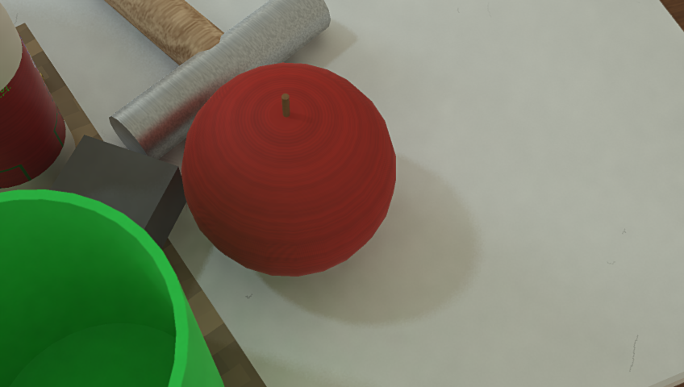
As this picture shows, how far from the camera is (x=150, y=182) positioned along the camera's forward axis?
11.63 inches

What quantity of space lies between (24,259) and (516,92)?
0.757 ft

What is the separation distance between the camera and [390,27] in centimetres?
37.2

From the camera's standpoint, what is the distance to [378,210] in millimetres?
271

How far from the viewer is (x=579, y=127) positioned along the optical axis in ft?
1.138

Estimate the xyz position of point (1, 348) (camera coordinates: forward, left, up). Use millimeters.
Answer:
(261, 119, -54)

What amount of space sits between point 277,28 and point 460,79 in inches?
3.57

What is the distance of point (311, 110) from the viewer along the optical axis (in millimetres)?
257

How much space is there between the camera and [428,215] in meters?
0.323

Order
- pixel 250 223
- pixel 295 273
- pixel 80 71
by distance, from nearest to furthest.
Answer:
pixel 250 223 < pixel 295 273 < pixel 80 71

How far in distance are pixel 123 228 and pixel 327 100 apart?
9.2 cm

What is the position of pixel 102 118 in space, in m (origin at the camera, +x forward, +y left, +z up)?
(0.342, 0.109, 0.034)

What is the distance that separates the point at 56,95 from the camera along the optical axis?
1.137 feet

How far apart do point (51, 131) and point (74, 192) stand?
0.030 m

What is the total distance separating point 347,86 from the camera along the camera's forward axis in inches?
10.74

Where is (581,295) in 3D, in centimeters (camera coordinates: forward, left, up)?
(30.7, -9.9, -4.2)

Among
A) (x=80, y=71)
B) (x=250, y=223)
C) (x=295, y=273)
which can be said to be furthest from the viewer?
(x=80, y=71)

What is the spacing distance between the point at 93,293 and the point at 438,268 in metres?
0.136

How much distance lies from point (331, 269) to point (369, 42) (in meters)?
0.122

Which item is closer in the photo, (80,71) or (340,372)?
(340,372)

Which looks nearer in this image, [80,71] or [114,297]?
[114,297]

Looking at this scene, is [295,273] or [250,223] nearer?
[250,223]

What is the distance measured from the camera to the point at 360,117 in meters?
0.264
